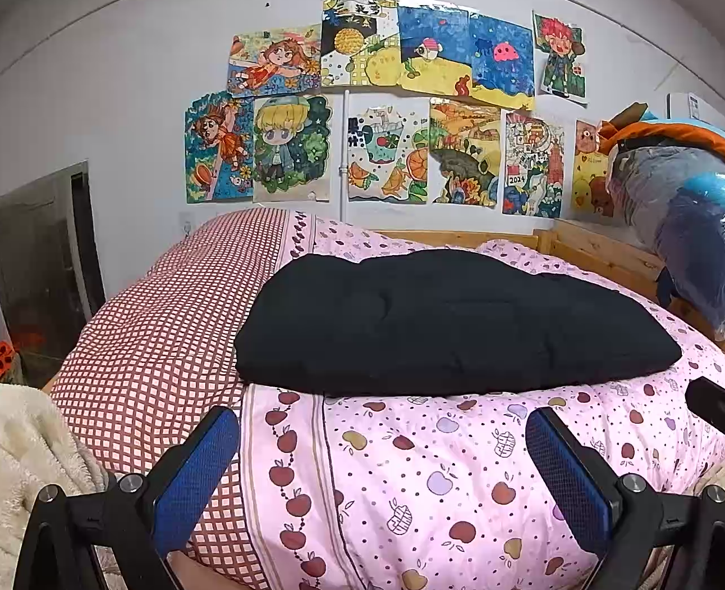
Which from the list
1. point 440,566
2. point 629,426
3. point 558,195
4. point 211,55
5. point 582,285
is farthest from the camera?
point 558,195

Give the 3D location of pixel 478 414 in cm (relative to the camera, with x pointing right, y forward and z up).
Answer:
(10.0, 27.6, -10.3)

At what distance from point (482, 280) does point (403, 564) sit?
0.303 metres

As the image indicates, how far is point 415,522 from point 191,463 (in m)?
0.189

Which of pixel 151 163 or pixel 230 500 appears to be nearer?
pixel 230 500

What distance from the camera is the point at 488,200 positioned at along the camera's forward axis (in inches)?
44.49

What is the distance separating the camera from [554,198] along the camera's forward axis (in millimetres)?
1136

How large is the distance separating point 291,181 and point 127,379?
3.024ft

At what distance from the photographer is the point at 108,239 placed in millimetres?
1092

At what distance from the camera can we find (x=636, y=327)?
328 mm

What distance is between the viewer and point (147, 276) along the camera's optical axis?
20.99 inches

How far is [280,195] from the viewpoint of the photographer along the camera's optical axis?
1.088 metres

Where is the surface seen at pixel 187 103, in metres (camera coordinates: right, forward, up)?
(-0.609, 0.949, 0.660)

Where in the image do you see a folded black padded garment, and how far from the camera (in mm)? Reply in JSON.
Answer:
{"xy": [455, 322], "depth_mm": 308}

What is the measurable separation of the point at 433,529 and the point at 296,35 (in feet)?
4.166

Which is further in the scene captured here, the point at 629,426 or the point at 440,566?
the point at 629,426

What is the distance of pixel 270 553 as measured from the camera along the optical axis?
188 mm

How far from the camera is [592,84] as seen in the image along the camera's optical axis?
3.167 ft
